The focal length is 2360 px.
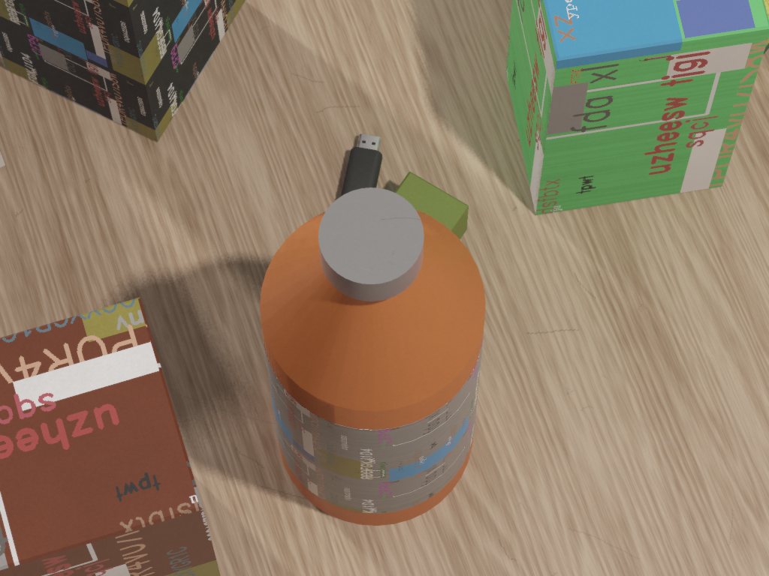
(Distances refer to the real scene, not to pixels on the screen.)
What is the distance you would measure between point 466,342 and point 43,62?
234 mm

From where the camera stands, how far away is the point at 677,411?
83.4 cm

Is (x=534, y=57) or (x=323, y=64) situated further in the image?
(x=323, y=64)

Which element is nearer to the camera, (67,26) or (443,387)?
(443,387)

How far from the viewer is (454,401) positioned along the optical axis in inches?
28.78

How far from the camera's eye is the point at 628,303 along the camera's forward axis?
2.788 feet

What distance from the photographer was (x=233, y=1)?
0.88m

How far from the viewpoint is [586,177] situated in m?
0.84

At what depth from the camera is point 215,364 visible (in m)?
0.84

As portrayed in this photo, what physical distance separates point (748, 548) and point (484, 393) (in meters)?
0.11

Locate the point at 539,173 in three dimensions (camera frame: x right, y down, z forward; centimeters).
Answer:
(5.5, -4.0, 83.3)

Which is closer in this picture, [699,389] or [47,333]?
[47,333]

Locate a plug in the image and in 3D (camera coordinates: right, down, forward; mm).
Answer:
(363, 164), at (-8, -45, 861)

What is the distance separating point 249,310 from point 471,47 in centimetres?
13.4

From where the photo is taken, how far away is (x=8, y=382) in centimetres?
66.8

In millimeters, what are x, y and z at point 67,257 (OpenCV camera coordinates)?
(-115, -11, 857)

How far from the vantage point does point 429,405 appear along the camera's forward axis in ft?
2.35

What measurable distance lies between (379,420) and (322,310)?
0.144ft
